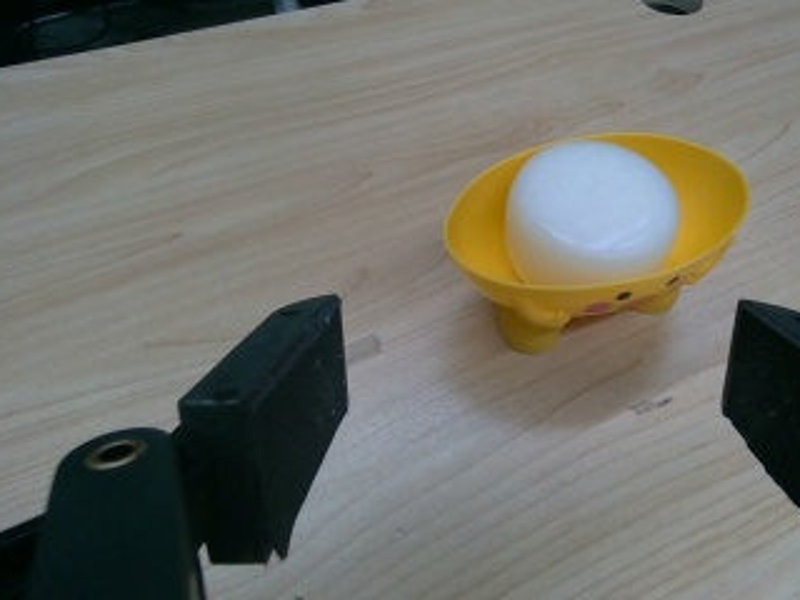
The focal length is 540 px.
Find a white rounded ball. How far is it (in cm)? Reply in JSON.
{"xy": [591, 213], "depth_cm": 19.5}
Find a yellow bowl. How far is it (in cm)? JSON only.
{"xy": [716, 188], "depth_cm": 22.8}
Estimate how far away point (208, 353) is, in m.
0.227
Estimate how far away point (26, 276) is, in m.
0.244
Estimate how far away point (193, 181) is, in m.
0.282
